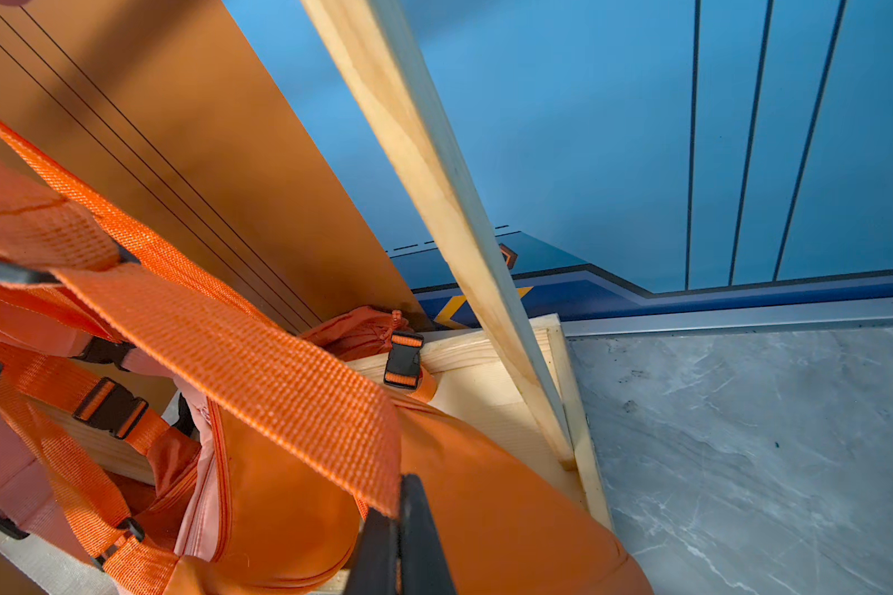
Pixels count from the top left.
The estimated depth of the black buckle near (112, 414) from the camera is 16 inches.
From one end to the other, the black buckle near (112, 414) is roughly 2 inches.
